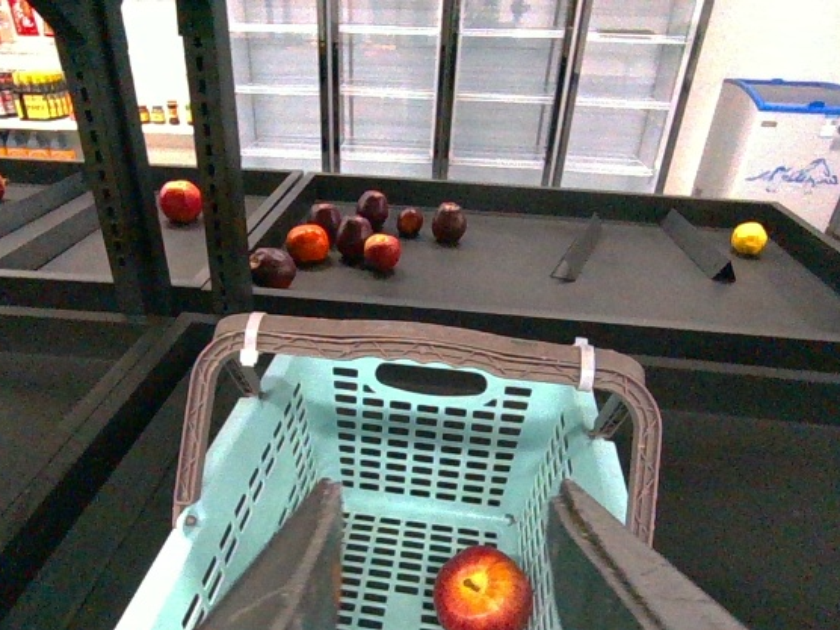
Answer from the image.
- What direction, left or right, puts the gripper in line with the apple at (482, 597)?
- right
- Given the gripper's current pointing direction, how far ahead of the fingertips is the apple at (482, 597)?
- 0.251 metres
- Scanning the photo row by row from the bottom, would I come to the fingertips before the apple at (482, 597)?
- no
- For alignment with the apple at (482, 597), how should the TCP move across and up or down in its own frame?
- 0.067 metres to the right, then 0.336 metres down
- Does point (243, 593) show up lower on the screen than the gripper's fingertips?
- yes
